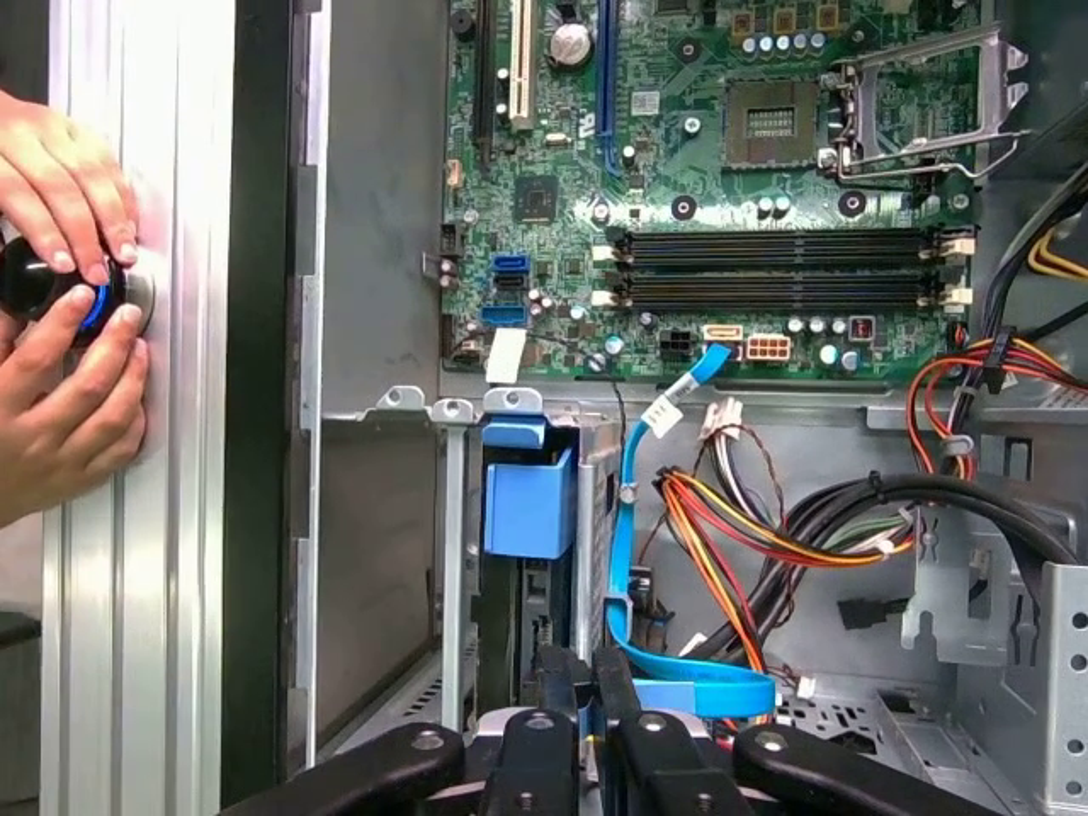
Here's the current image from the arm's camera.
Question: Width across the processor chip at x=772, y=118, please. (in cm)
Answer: Approximately 4.1 cm.

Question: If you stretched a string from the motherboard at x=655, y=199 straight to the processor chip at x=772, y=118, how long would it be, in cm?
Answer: Around 6.5 cm.

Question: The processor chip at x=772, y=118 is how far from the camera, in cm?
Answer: It's 31.2 cm away.

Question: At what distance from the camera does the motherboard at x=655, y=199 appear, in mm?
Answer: It's 325 mm away.

